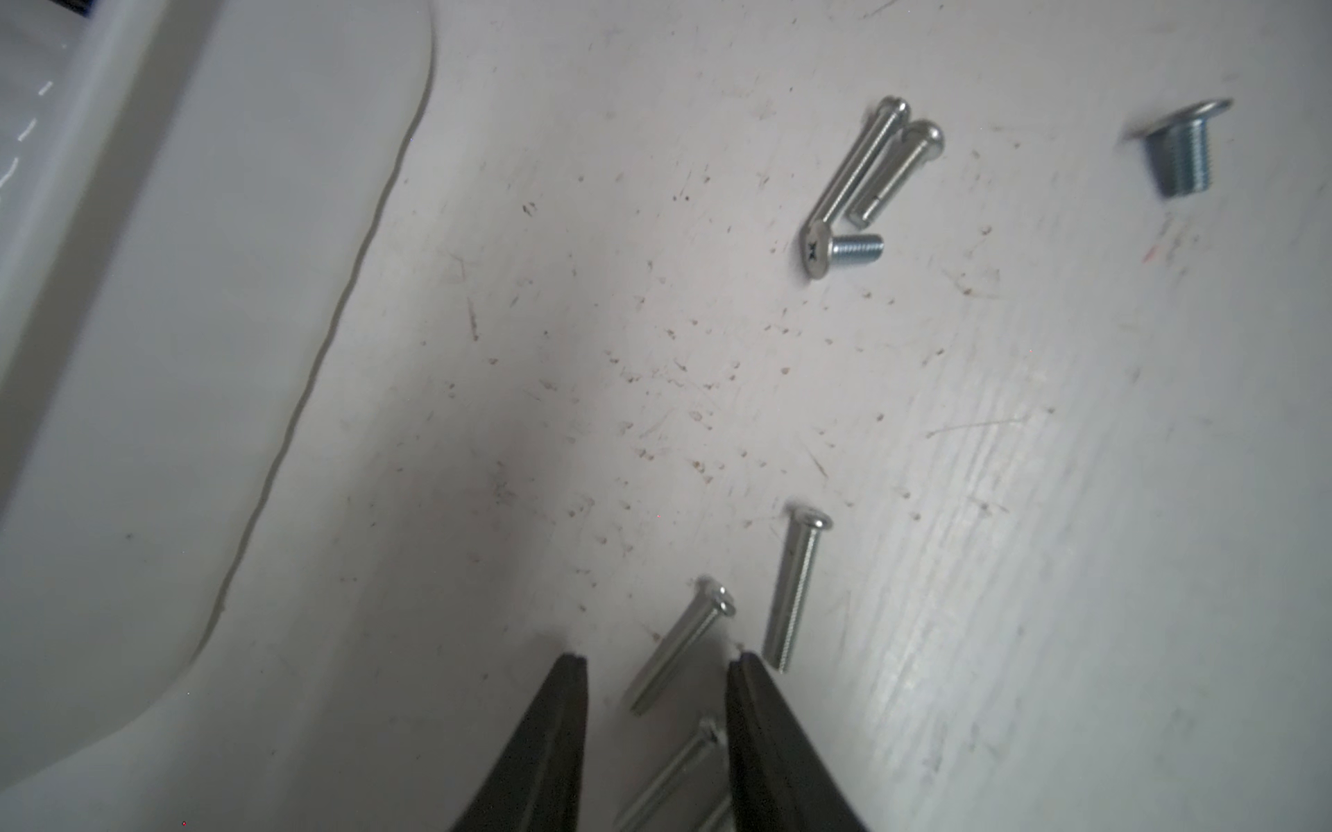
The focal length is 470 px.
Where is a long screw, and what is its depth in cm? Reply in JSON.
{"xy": [680, 643], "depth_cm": 10.7}
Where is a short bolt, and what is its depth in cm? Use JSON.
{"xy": [1183, 151], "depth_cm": 9.8}
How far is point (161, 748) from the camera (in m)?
0.129
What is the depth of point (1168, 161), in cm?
10.0
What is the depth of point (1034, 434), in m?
0.100
